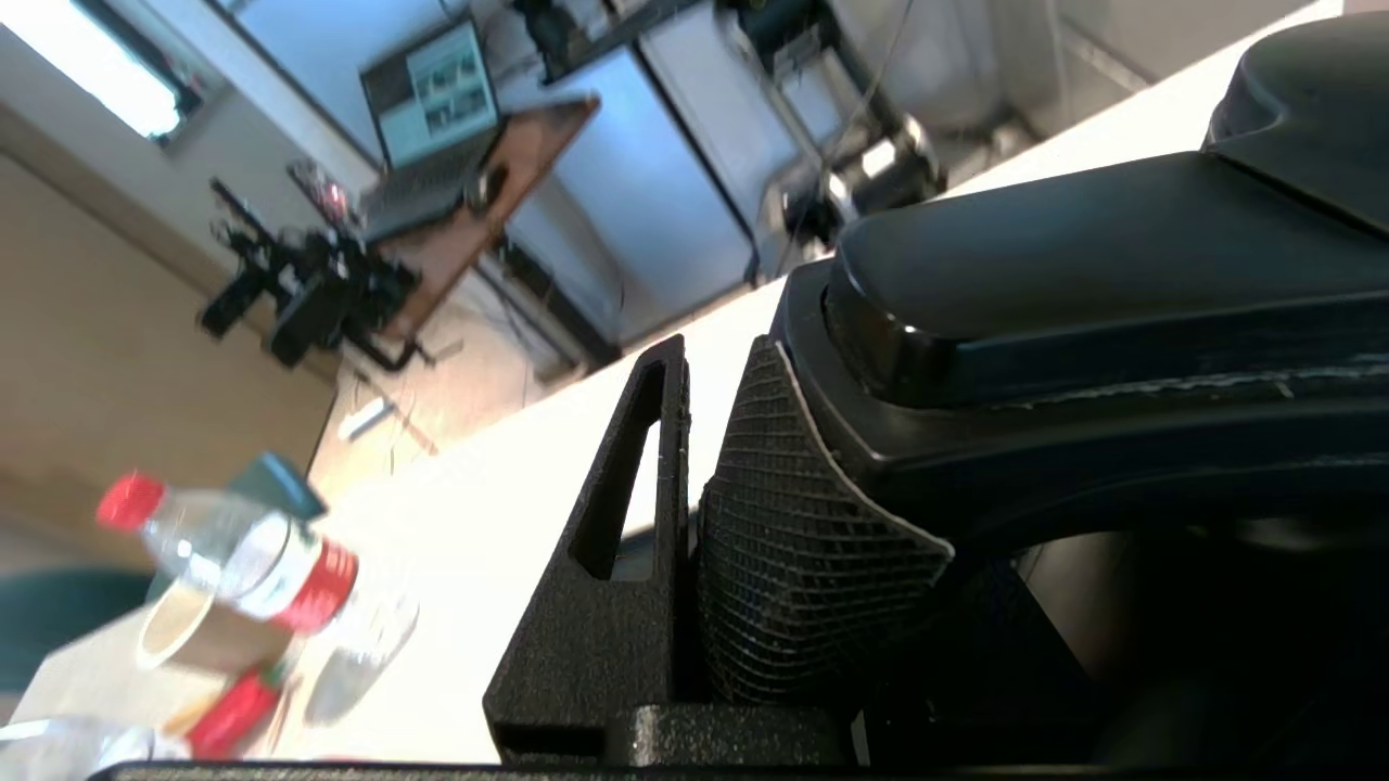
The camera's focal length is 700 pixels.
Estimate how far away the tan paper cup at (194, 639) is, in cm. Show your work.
Physical size ≈ 9.4 cm
Opposite edges: (147, 620), (258, 666)
Size in pixels = sqrt((258 - 147)^2 + (666 - 620)^2) = 120 px
Distance from the camera = focal length * physical size / size in pixels = 700 * 9.4 / 120 = 54.8 cm
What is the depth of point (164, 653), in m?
0.520
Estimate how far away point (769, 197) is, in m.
1.760
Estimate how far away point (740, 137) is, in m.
1.688
